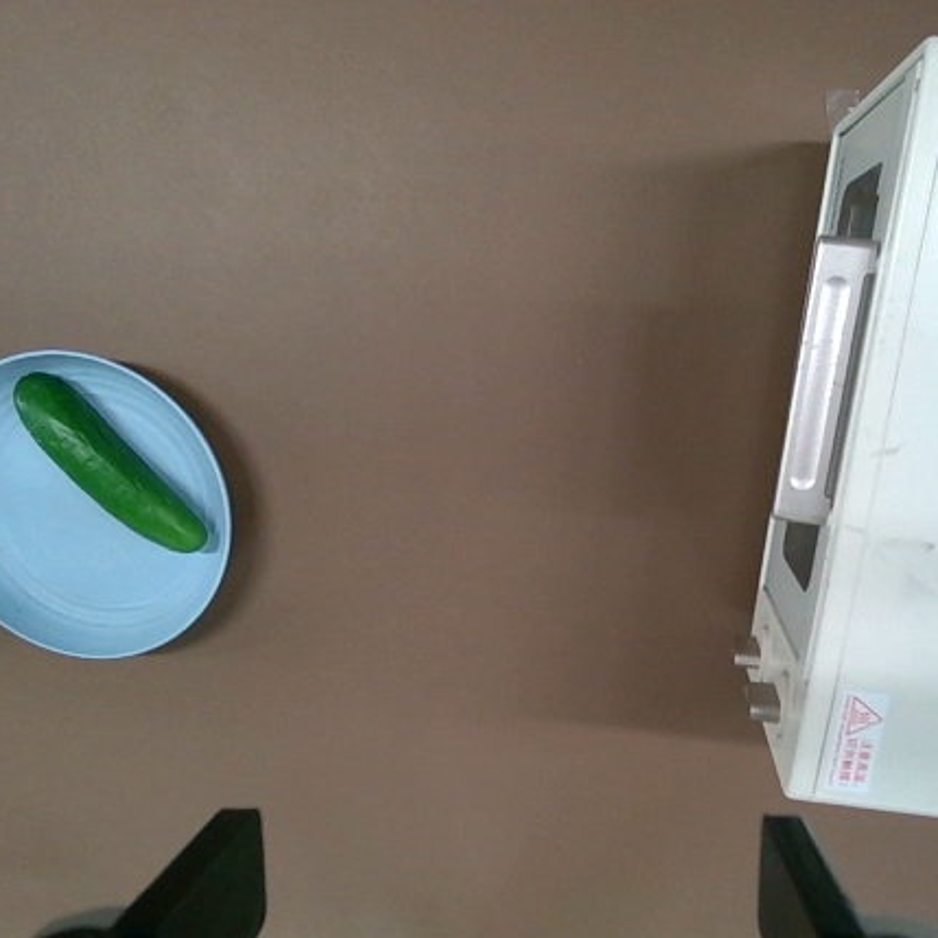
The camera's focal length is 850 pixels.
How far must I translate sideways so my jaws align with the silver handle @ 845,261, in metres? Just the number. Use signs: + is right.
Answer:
0.128
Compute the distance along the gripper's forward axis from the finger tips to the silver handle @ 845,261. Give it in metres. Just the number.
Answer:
0.247
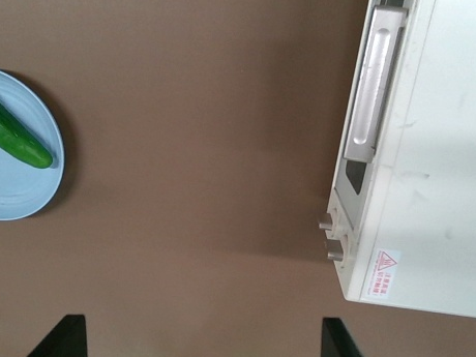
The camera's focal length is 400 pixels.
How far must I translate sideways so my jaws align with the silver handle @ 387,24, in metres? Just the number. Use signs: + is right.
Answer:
0.133
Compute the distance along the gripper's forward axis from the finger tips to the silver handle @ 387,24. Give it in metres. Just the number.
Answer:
0.195
